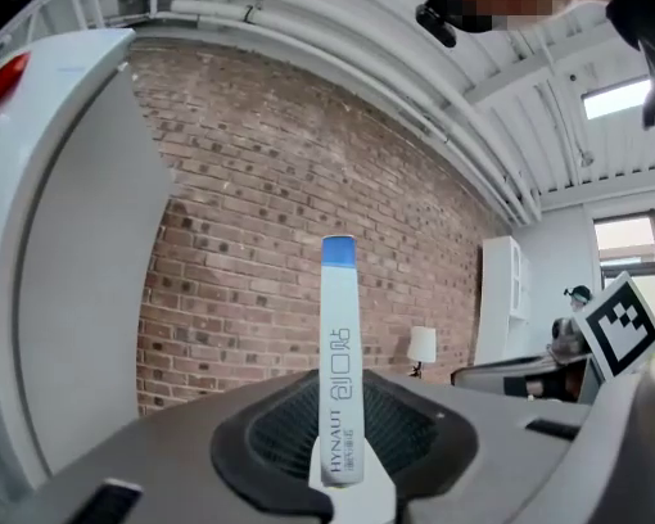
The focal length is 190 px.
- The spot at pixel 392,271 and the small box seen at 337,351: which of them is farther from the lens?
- the spot at pixel 392,271
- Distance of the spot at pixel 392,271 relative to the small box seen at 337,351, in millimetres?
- 1007 millimetres
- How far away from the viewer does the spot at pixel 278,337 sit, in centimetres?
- 75 centimetres
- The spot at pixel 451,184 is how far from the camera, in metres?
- 1.44 metres
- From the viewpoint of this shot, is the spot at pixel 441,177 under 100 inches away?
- yes
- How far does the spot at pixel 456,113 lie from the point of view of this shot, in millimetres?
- 1059 millimetres
